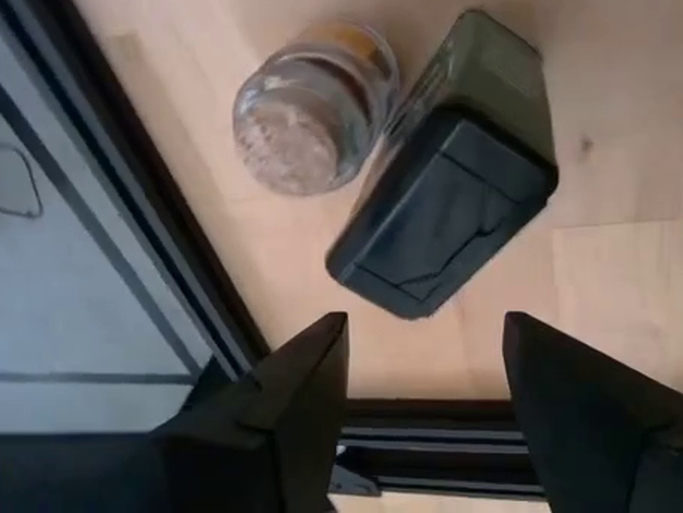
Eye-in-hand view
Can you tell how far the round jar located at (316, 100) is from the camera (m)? approximately 0.124 metres
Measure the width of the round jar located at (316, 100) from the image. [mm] approximately 39 millimetres
